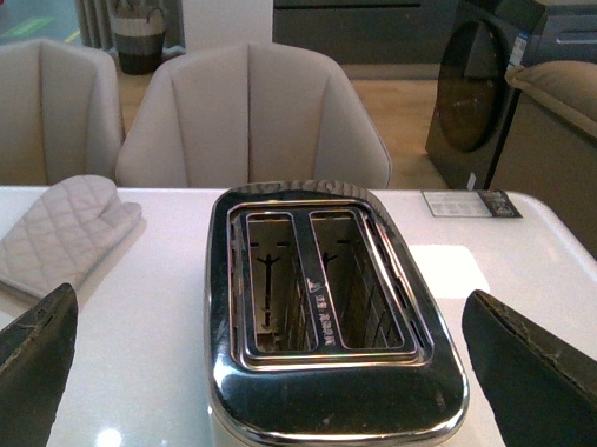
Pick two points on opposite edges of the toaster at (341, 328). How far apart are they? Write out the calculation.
Actual size ~ 15.1 cm
Edges: (205, 328), (445, 328)
Apparent size = 445 - 205 = 240 px
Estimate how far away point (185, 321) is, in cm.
54.2
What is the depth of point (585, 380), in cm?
7.2
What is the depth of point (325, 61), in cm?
89.0
